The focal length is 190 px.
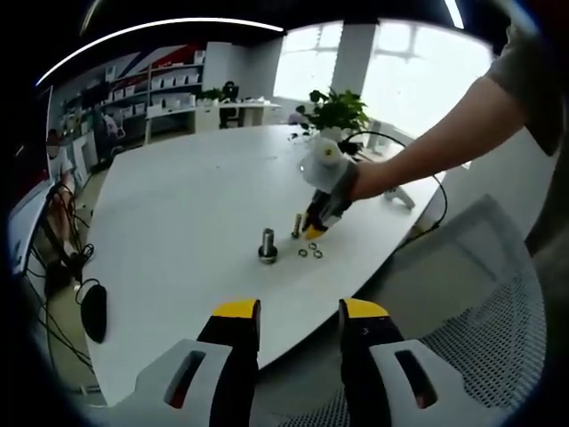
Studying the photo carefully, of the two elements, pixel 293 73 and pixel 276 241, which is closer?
pixel 276 241

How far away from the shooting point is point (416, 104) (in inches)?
72.49

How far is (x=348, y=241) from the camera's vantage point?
422mm

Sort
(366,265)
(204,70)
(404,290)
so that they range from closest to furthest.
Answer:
(404,290), (366,265), (204,70)

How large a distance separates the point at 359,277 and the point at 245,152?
69.0cm

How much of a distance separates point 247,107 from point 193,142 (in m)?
3.073

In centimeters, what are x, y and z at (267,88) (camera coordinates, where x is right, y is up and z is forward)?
(-80.8, 338.8, 410.3)

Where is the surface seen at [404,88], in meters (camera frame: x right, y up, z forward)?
(1.492, 1.783, 1.850)

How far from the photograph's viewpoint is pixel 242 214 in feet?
1.444

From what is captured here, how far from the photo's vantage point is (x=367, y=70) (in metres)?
2.105

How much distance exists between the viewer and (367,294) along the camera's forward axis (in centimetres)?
32.0

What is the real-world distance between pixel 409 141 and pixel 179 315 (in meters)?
2.789

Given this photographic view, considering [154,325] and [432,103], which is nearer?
[154,325]

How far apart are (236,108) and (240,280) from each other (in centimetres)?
448.0

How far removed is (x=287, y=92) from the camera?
12.115 ft

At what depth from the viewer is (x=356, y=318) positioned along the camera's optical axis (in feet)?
0.269

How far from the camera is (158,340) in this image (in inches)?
6.94

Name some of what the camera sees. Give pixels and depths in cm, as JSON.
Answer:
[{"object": "threaded stud", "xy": [267, 247], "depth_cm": 32.4}, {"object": "white desk", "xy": [177, 213], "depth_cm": 40.3}]
